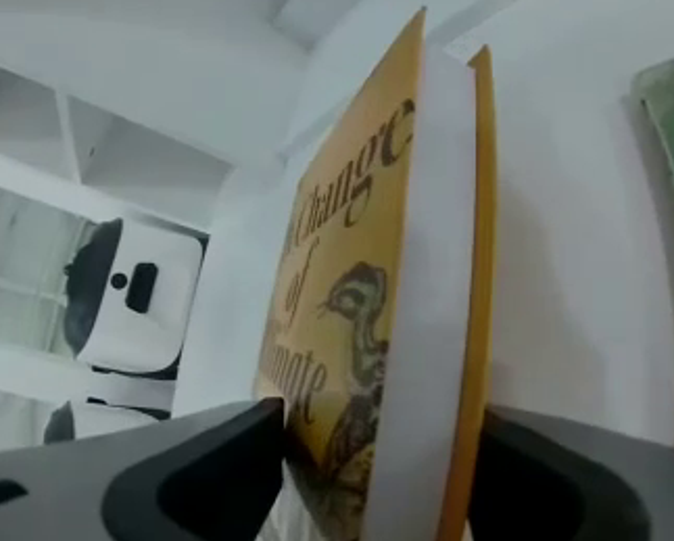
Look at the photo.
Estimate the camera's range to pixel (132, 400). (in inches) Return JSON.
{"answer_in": 43}
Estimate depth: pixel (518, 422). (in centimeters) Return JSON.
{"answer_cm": 7}
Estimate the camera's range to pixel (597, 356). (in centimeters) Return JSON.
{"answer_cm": 8}
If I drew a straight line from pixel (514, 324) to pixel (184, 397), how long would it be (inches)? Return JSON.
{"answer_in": 20}
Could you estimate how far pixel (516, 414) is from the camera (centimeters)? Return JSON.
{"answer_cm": 7}
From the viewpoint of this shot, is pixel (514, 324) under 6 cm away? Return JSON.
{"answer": false}
